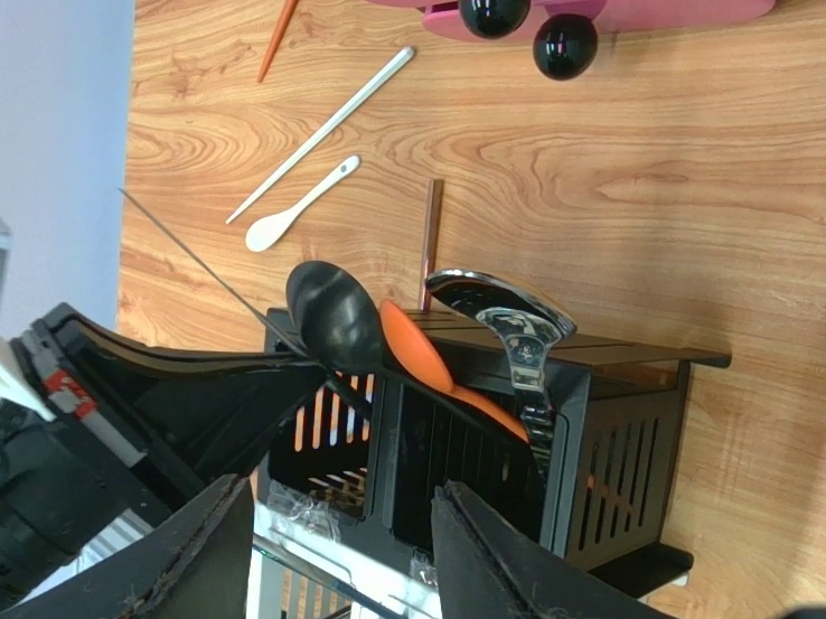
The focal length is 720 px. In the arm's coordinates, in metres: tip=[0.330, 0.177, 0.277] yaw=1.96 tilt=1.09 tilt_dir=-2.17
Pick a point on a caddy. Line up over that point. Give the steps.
Caddy: at (628, 453)
Going straight down, the gripper lands at: (765, 417)
Offset right in the picture ≈ -0.033 m
Offset up in the picture ≈ -0.014 m
Picture right, in the arm's axes = (cos(yaw), sin(yaw)) = (cos(1.96), sin(1.96)) = (-0.379, 0.925)
Picture up, in the arm's axes = (-sin(yaw), cos(yaw)) = (-0.925, -0.379)
Move = offset right * picture right + offset up * picture up = -0.033 * (-0.379, 0.925) + (-0.014) * (-0.925, -0.379) = (0.025, -0.025) m
Goal = tip + move = (0.330, 0.177) + (0.025, -0.025) = (0.355, 0.152) m
Length of the move = sqrt(0.025^2 + (-0.025)^2) = 0.035 m
Lined up before moving (within 0.02 m)? 0.035 >= 0.02, so no
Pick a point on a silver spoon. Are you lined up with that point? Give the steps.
Silver spoon: at (500, 319)
Going straight down, the gripper lands at: (765, 417)
Offset right in the picture ≈ -0.016 m
Offset up in the picture ≈ 0.038 m
Picture right, in the arm's axes = (cos(yaw), sin(yaw)) = (cos(1.96), sin(1.96)) = (-0.379, 0.925)
Picture up, in the arm's axes = (-sin(yaw), cos(yaw)) = (-0.925, -0.379)
Move = offset right * picture right + offset up * picture up = -0.016 * (-0.379, 0.925) + 0.038 * (-0.925, -0.379) = (-0.029, -0.029) m
Goal = tip + move = (0.330, 0.177) + (-0.029, -0.029) = (0.301, 0.148) m
Length of the move = sqrt((-0.029)^2 + (-0.029)^2) = 0.041 m
Lined up (within 0.02 m)? 0.041 >= 0.02, so no
